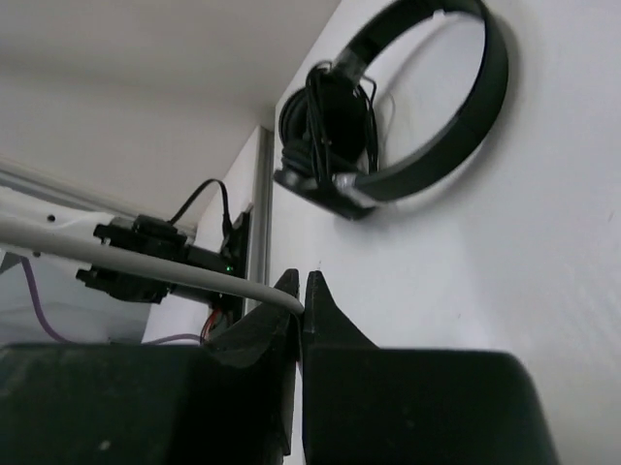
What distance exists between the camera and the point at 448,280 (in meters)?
0.186

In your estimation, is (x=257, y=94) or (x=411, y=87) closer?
(x=411, y=87)

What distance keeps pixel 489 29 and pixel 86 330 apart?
2807mm

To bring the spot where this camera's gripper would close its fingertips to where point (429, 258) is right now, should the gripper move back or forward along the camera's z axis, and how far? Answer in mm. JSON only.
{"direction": "forward", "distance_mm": 54}

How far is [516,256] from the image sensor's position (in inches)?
6.27

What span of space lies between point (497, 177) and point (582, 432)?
110 millimetres

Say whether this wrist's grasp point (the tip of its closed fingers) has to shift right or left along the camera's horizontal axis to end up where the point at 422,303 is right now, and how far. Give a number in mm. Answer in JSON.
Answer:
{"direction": "right", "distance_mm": 59}

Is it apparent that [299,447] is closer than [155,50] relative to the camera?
Yes

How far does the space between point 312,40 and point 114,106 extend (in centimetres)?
32.9

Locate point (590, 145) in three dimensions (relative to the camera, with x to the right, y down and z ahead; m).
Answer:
(0.107, -0.033, 0.148)

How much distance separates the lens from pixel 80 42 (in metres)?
0.526

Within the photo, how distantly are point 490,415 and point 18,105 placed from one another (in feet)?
2.484

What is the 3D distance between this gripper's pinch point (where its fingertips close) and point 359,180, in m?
0.085

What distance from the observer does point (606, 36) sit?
159mm

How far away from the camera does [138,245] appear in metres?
0.380

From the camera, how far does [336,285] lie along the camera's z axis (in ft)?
0.896

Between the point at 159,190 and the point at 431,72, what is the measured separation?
59.5cm

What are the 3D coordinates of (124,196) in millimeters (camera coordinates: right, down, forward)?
(-368, -64, 717)

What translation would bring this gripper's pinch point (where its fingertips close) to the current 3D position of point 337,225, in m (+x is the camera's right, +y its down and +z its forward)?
(0.020, -0.023, 0.153)

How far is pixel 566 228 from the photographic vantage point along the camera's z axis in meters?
0.145

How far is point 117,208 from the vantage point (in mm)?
693

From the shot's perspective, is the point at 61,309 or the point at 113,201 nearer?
the point at 113,201

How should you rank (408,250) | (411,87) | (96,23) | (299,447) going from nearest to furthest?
1. (299,447)
2. (408,250)
3. (411,87)
4. (96,23)

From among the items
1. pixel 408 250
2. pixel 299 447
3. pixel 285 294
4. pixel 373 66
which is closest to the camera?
pixel 299 447

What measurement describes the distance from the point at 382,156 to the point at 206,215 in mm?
534

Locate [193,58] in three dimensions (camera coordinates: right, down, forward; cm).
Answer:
(-18.5, -25.3, 55.9)

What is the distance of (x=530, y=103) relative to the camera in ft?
0.592
